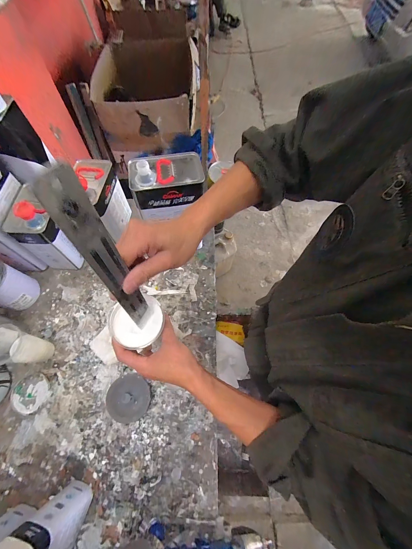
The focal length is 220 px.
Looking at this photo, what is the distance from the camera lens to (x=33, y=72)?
62.8cm

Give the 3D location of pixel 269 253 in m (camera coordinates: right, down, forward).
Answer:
(0.480, -0.146, 1.700)

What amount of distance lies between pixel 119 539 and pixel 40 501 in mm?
187

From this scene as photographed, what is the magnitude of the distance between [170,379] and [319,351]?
0.202 metres

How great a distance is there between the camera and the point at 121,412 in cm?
46.8

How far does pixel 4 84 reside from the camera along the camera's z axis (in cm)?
58.1

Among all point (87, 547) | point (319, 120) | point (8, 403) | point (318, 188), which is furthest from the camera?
point (8, 403)

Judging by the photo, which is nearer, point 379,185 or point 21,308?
point 379,185

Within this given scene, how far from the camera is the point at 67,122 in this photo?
758 mm

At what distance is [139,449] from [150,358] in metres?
0.319

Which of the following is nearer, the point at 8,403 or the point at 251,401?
the point at 251,401

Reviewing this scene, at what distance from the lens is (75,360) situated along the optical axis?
1.781 ft

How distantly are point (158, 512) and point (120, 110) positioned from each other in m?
1.197

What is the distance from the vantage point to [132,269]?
0.243 m

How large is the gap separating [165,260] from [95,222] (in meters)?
0.090

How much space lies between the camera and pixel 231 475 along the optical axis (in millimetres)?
600

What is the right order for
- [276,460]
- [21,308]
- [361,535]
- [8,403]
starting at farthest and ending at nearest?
[21,308], [8,403], [276,460], [361,535]

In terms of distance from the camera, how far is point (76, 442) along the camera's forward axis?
46.7 centimetres

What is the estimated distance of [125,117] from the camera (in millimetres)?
855

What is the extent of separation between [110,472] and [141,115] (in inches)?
43.66

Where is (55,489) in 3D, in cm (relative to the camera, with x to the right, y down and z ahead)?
(-32.8, 46.9, 42.9)

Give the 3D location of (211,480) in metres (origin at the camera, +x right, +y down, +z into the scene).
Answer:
(0.012, 0.456, 0.448)
